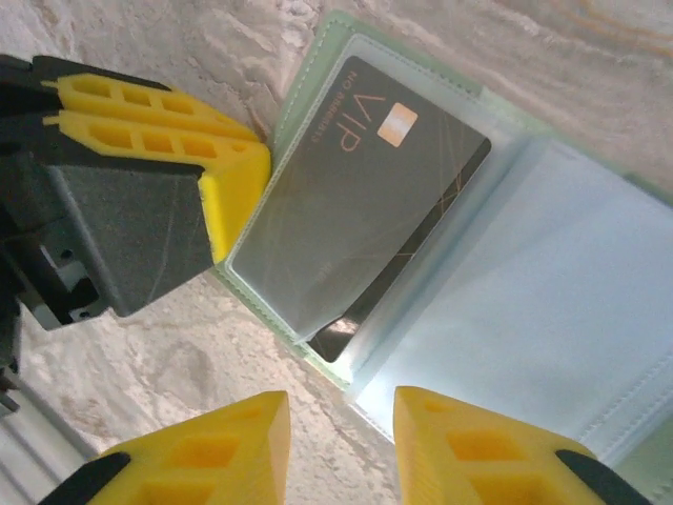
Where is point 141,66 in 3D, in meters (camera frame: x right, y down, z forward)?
(-0.085, -0.080, 0.175)

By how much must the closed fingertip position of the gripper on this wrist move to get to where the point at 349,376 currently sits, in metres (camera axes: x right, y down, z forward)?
(0.003, 0.008, 0.052)

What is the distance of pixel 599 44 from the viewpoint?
0.353ft

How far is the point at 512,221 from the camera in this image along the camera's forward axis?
0.394 feet

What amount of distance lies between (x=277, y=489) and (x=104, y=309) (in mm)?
88

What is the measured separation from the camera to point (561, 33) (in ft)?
0.365

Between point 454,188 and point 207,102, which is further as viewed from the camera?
point 207,102

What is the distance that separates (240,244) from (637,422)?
0.452ft

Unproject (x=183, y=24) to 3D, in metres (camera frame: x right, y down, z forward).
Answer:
(-0.062, -0.092, 0.164)

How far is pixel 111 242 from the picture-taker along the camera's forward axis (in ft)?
0.357

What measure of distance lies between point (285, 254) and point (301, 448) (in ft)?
0.247

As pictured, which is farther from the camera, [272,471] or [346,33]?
[346,33]

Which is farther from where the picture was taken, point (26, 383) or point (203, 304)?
point (26, 383)

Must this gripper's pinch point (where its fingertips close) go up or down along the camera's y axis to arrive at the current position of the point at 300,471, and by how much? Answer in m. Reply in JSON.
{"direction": "down", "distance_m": 0.049}

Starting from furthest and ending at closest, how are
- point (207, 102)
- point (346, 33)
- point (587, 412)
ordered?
point (207, 102) > point (346, 33) > point (587, 412)

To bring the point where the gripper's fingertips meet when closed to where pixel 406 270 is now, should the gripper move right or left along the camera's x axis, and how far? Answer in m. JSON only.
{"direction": "right", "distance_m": 0.021}

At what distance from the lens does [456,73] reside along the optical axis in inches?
4.85

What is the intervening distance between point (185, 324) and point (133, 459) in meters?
0.118

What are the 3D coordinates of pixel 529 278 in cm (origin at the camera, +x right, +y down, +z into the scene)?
(5.6, 0.7, 11.9)

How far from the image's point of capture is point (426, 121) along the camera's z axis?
0.127 meters

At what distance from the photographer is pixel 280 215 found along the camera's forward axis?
0.151 m

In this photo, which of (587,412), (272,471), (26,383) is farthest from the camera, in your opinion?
(26,383)

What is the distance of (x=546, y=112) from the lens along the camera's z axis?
114 mm

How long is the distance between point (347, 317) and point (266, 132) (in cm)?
7.4

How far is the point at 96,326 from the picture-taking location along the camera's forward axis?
202 mm

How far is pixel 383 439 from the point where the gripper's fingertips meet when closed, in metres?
0.059
